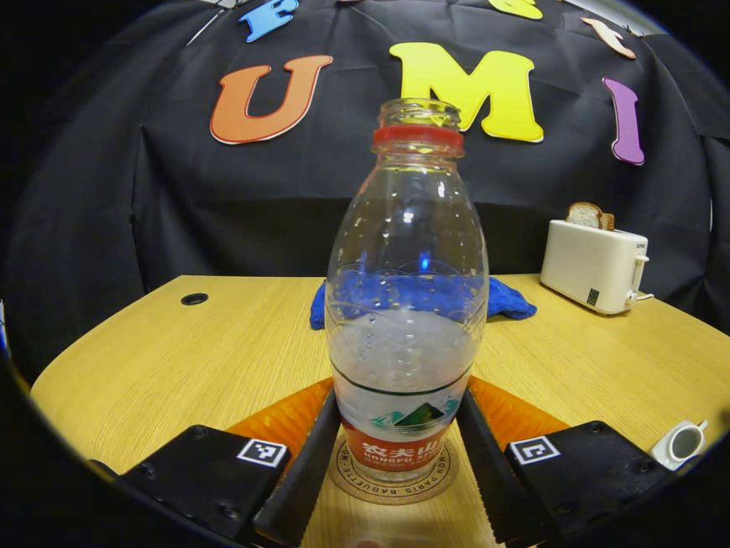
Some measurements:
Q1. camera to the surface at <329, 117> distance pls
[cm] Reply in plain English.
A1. From the viewpoint of this photo, the surface at <329, 117> is 41.9 centimetres away.

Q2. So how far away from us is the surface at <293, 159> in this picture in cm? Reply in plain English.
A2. Relative to the camera, the surface at <293, 159> sits at a depth of 44.4 centimetres.

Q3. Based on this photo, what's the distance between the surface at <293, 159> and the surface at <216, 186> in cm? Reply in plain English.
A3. The 3D distance between the surface at <293, 159> and the surface at <216, 186> comes to 17.9 centimetres.

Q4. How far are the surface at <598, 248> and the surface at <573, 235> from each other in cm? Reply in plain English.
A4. The surface at <573, 235> lies at a distance from the surface at <598, 248> of about 6.5 centimetres.

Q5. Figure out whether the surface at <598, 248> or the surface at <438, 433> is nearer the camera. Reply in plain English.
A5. From the camera's viewpoint, the closer of the surface at <438, 433> and the surface at <598, 248> is the surface at <438, 433>.

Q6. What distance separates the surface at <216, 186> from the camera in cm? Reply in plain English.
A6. The distance between the lens and the surface at <216, 186> is 46.8 centimetres.

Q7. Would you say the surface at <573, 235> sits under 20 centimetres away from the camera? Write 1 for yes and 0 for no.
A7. 0

